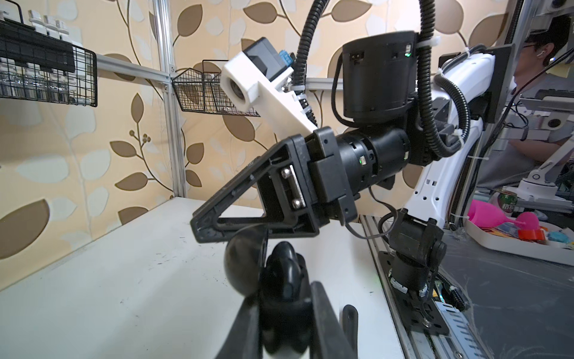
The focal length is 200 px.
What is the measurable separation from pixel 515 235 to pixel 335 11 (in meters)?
0.83

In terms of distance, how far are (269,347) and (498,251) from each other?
2.535 feet

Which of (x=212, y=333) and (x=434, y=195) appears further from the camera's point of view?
(x=434, y=195)

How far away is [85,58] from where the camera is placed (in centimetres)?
34.0

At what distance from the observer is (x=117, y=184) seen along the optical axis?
0.59m

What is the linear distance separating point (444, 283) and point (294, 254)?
0.51 m

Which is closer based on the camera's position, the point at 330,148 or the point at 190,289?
the point at 330,148

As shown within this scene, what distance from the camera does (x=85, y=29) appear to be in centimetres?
48.3

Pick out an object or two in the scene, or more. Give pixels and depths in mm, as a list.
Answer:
- black charging case (279, 280): 84 mm

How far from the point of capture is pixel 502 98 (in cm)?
32.1

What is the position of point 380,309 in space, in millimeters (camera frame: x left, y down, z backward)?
(-174, 226, -371)

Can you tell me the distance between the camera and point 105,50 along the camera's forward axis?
1.726 ft

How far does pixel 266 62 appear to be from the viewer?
0.16 metres

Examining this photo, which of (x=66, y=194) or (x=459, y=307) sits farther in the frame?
(x=66, y=194)

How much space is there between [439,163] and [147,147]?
0.82 metres

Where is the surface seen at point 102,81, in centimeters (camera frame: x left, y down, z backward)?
(48.4, -24.2, -52.6)

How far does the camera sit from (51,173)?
17.44 inches

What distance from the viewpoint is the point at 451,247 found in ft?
1.84
